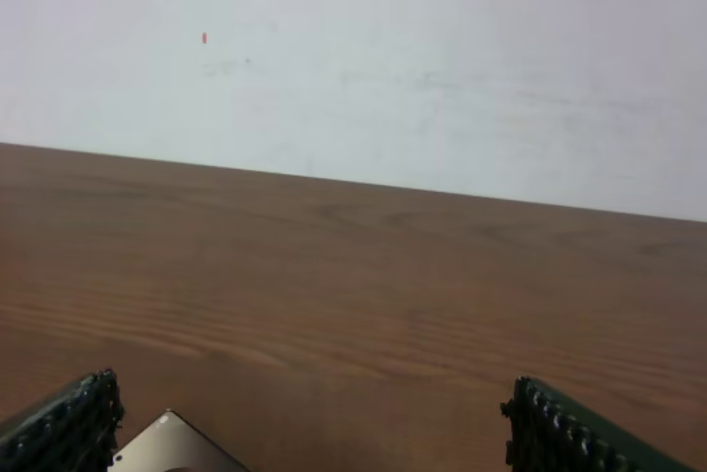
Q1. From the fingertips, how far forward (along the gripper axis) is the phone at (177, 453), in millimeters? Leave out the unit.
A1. 98

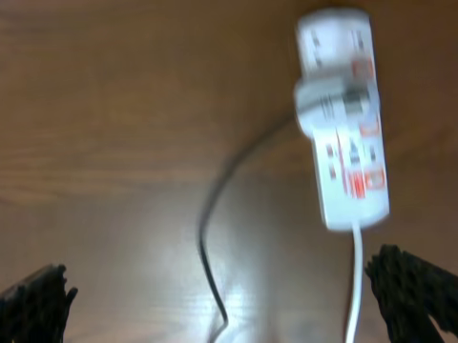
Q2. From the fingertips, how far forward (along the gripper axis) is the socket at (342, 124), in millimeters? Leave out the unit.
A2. 191

